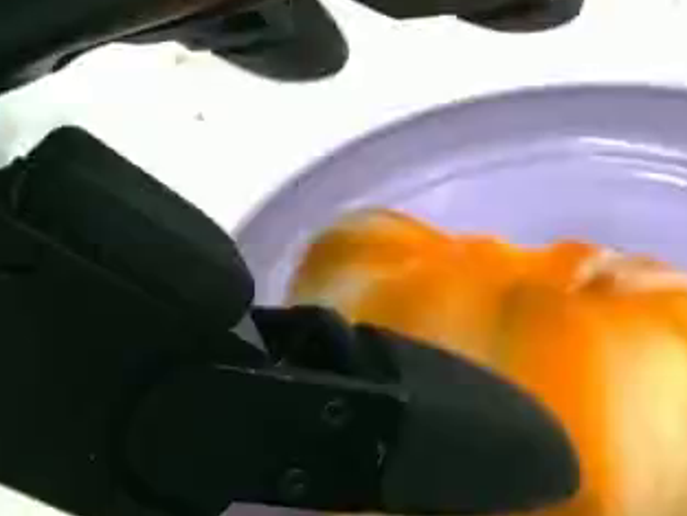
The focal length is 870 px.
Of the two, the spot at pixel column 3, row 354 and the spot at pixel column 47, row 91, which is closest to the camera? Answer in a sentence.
Of the spot at pixel column 3, row 354 and the spot at pixel column 47, row 91, nearest the camera position is the spot at pixel column 3, row 354.
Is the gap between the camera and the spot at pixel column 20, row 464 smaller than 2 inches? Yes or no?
No
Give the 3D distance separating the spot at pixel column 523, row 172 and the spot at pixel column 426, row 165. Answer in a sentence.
The actual distance between the spot at pixel column 523, row 172 and the spot at pixel column 426, row 165 is close to 1.3 inches.
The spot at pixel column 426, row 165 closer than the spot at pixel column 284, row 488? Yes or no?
No
